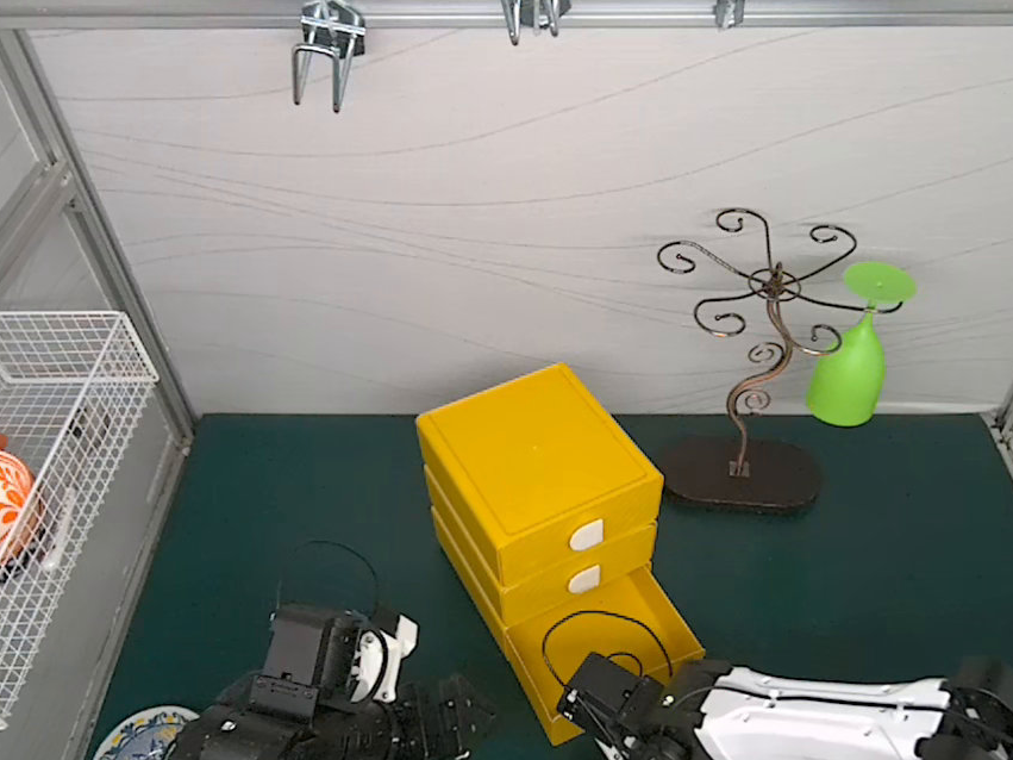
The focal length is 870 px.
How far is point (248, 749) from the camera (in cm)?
56.4
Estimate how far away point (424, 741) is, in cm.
69.4
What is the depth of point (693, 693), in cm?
65.7
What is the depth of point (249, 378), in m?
1.217
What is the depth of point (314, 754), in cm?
60.1
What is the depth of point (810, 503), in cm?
114.1
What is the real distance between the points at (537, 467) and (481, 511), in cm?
8.0
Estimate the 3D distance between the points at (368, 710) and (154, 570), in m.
0.525
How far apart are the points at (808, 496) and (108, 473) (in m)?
0.810
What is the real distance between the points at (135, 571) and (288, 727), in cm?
67.1
